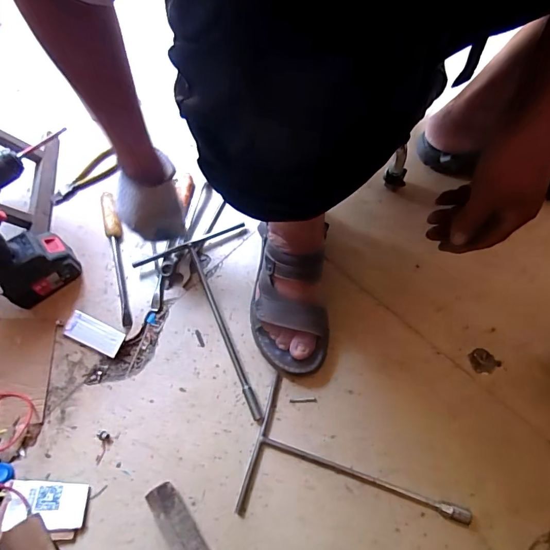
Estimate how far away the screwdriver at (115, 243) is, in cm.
67.5
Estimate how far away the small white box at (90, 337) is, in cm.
62.4
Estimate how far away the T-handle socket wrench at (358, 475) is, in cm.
52.9
